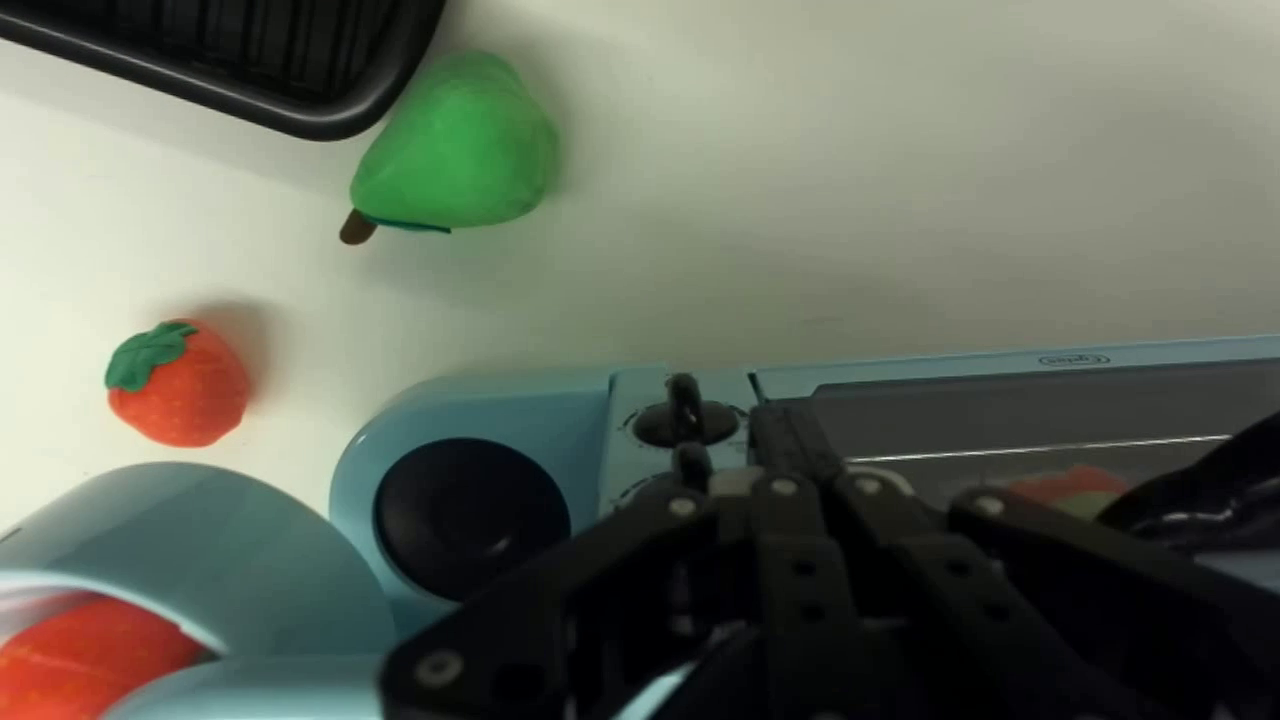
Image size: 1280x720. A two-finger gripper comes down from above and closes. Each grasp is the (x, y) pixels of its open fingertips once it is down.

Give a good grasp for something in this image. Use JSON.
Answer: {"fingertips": [[423, 37], [519, 240]]}

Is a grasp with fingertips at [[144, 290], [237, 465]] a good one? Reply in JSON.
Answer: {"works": true}

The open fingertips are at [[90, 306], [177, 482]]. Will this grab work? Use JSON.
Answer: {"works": false, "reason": "slips"}

